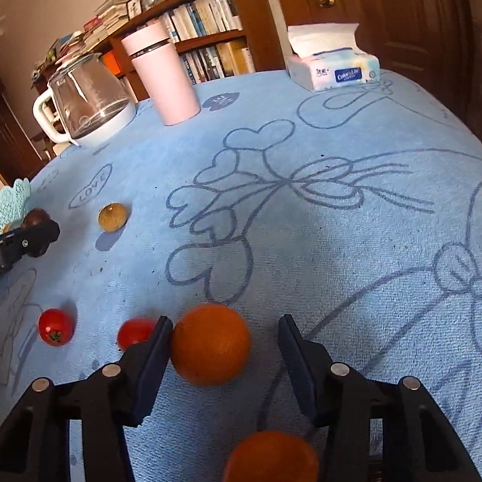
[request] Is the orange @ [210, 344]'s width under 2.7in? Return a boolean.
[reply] True
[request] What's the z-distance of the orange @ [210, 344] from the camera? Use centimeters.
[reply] Around 9.7cm
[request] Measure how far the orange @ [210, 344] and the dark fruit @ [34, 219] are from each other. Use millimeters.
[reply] Around 187mm
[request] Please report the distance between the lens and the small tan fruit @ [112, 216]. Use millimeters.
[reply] Around 203mm
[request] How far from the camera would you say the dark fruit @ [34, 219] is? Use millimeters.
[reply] Around 170mm
